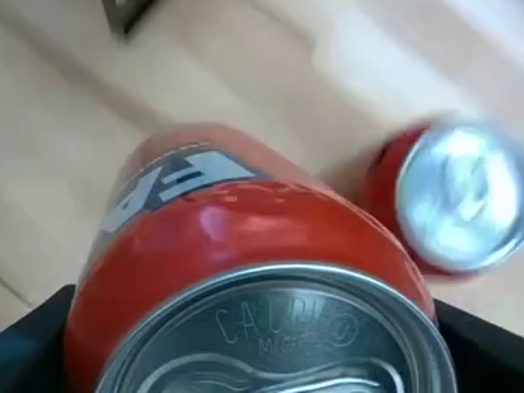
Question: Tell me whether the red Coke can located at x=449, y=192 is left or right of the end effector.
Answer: right

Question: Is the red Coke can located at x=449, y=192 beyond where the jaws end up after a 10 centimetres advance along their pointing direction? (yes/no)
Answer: no

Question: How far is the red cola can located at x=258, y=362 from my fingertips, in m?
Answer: 0.045

